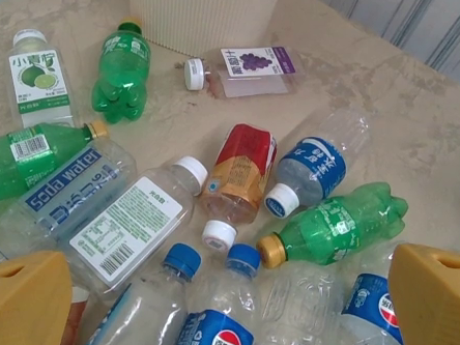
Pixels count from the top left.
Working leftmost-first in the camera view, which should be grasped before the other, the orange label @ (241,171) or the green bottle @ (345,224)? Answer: the orange label
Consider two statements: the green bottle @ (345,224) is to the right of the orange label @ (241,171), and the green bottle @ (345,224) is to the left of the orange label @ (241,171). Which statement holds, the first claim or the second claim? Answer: the first claim
